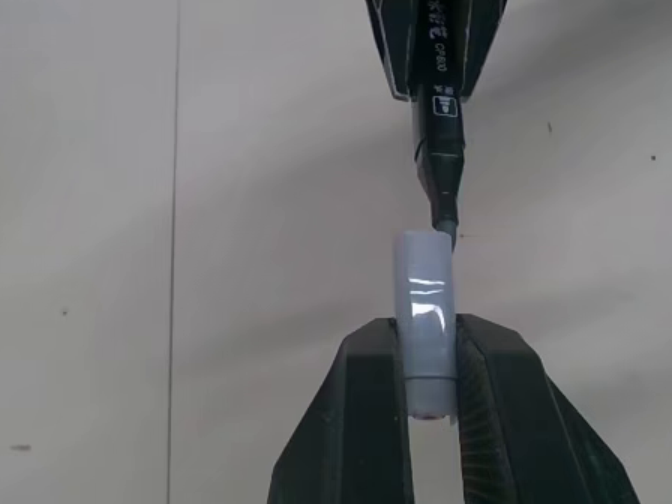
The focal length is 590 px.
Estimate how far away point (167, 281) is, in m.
0.28
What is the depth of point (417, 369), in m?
0.09
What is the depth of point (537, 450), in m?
0.07
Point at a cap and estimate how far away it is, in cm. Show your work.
Location: (425, 315)
Edges: (421, 230), (429, 419)
Size in the image = sqrt((429 - 421)**2 + (419 - 230)**2) = 189 px
Actual size ~ 3.1 cm
Distance from the camera = focal length * actual size / size in the image = 590 * 3.1 / 189 = 9.7 cm
